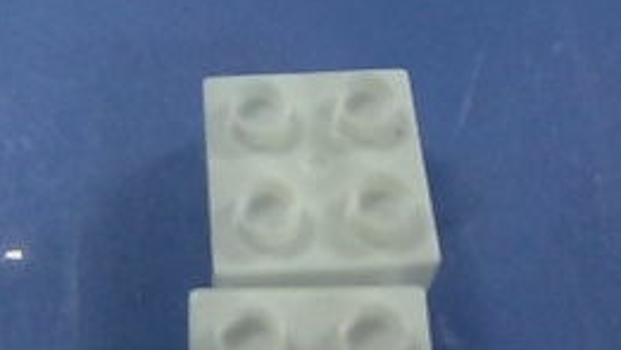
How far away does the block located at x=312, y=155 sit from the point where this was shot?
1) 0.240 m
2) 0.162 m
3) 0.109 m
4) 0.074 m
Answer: 2)
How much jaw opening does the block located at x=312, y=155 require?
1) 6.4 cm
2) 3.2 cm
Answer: 2)
